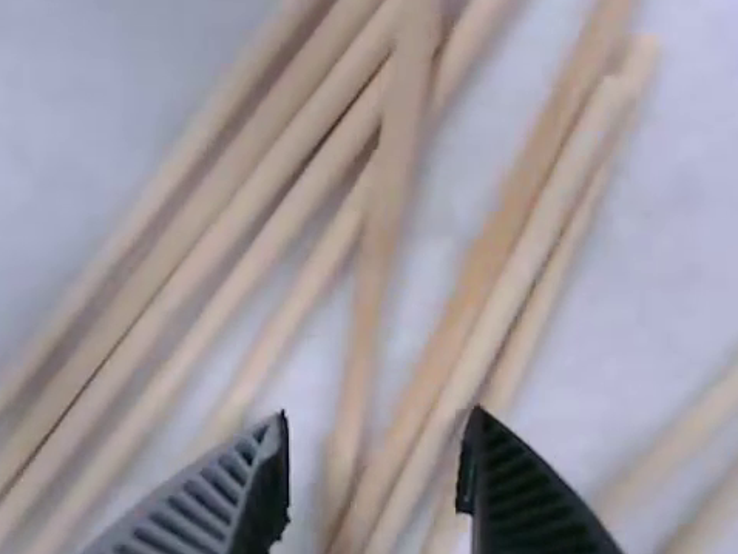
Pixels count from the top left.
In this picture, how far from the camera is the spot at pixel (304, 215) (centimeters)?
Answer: Roughly 13 centimeters.
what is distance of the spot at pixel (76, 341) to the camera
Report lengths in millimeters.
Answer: Roughly 136 millimeters.
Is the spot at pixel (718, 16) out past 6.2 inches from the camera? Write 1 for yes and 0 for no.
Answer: 0
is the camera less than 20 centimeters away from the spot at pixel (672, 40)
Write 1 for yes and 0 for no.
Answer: 1
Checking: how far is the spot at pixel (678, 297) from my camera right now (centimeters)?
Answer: Roughly 14 centimeters.
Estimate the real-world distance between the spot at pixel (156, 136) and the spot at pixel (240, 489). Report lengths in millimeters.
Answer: Roughly 65 millimeters.
